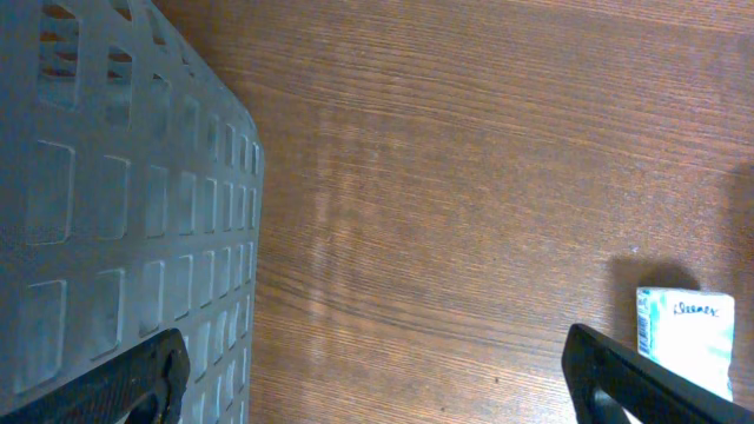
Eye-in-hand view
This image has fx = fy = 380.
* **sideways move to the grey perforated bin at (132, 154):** left by 3.5 inches
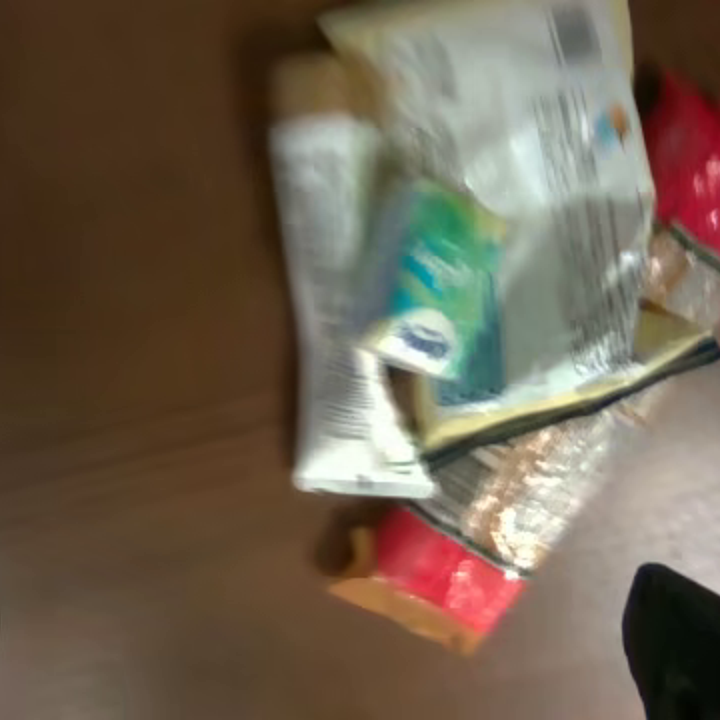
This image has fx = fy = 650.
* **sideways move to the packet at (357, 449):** right by 0.9 inches
